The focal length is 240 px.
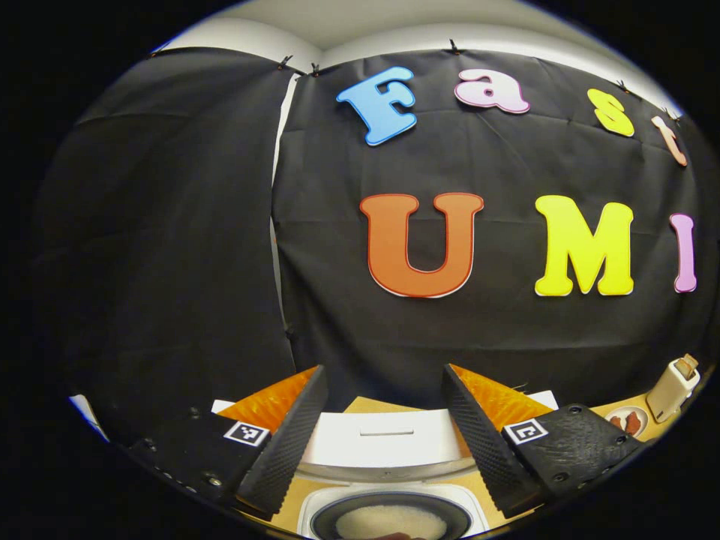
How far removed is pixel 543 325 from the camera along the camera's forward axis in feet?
1.640

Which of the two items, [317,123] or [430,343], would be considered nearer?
[430,343]

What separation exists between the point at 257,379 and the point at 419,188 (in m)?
0.845

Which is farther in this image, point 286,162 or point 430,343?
point 286,162

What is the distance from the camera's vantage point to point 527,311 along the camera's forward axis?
1.719 ft

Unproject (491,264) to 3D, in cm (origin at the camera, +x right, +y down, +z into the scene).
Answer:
(35.0, -1.9, 57.1)

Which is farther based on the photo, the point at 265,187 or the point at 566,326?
the point at 265,187

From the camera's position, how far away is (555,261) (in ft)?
1.602

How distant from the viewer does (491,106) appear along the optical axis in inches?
20.68

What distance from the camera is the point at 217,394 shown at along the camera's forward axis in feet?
1.803

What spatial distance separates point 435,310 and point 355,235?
1.129ft

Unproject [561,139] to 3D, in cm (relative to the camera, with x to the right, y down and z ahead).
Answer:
(61.3, -49.0, 43.9)

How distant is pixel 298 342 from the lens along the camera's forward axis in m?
0.772

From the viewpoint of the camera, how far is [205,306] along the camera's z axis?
0.564 meters

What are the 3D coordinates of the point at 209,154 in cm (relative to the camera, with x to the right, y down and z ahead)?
(-46.8, -39.0, 53.3)

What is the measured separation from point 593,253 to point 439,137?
0.619 m

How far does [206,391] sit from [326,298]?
1.733ft

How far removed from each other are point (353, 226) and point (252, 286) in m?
0.371

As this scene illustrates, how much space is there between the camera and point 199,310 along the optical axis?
0.550 m

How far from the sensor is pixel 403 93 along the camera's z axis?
2.038 feet

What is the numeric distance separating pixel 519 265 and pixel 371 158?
585 millimetres
